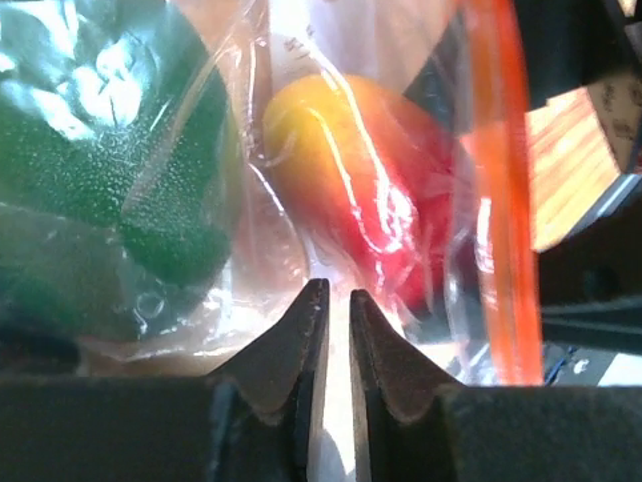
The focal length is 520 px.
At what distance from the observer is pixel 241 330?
16.6cm

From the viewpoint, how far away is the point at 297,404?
0.08m

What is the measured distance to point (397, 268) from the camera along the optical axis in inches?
5.62

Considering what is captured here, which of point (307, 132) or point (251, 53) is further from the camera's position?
point (251, 53)

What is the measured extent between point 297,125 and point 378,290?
0.05 metres

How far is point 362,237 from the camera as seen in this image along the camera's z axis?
0.464 feet

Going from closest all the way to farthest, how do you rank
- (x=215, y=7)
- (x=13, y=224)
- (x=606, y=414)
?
(x=606, y=414) < (x=13, y=224) < (x=215, y=7)

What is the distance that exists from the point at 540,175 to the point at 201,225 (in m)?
0.23

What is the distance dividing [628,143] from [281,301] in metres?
0.12

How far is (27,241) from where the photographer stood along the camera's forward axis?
4.27 inches

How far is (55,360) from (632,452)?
0.392 feet

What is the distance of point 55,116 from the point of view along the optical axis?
0.11 m

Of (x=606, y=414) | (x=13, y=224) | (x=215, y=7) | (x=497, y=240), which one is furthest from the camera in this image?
(x=215, y=7)

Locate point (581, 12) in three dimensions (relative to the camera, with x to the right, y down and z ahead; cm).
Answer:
(7.7, -6.7, 14.8)

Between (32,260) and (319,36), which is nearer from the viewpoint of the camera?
(32,260)

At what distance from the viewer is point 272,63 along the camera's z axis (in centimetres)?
17.2

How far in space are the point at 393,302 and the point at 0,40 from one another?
110mm

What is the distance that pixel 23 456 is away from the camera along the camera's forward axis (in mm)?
32

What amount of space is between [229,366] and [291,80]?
4.47 inches

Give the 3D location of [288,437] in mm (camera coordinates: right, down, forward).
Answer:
(-4, 27, 71)

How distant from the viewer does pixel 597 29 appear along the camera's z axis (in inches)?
5.78

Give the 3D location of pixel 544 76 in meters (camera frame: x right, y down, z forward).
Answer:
(0.075, -0.055, 0.169)

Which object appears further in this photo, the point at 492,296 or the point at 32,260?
the point at 492,296
